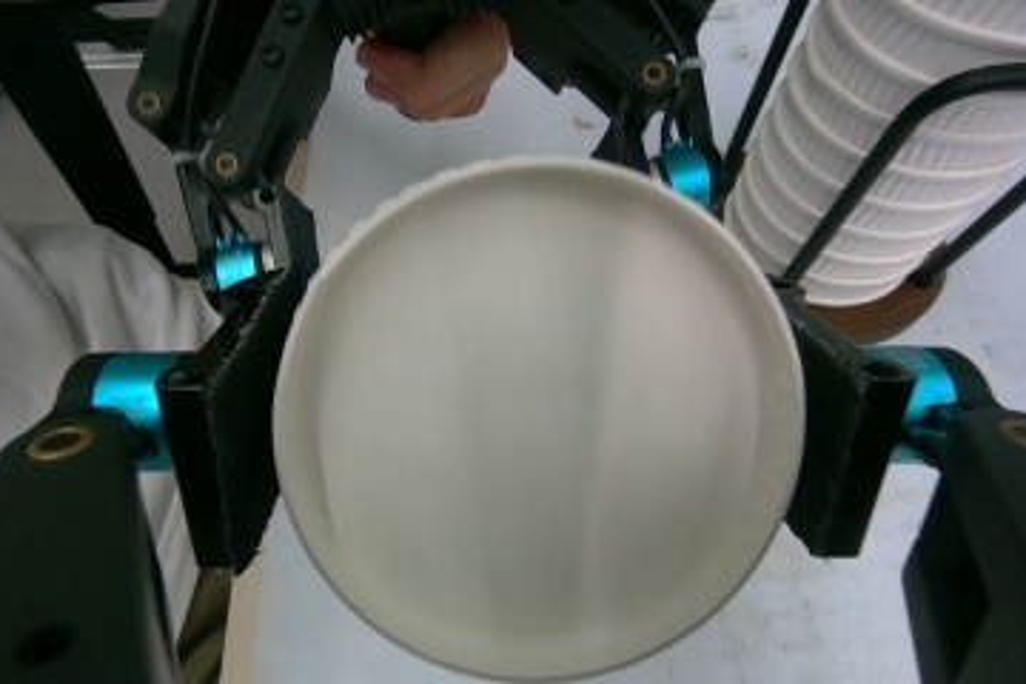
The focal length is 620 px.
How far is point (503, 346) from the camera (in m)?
0.079
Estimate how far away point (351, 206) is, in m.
0.309
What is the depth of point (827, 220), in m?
0.207
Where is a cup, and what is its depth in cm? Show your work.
Position in the image: (537, 414)
Endpoints: (275, 418), (802, 418)
Span in pixels = 802 - 275 = 527 px
Physical span ≈ 6.7 cm
Depth = focal length * physical span / span in pixels = 620 * 6.7 / 527 = 7.9 cm
